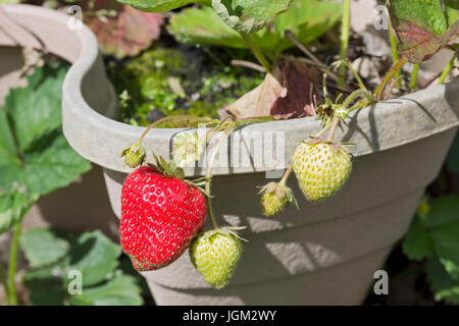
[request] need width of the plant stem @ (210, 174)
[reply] 0.002m.
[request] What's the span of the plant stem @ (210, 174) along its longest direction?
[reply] 0.043m.
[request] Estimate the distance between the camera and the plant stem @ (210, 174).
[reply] 0.381m.
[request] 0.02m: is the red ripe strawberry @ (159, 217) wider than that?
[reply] Yep.
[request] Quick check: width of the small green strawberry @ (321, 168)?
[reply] 0.024m.
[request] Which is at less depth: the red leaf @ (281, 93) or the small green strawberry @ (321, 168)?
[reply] The small green strawberry.
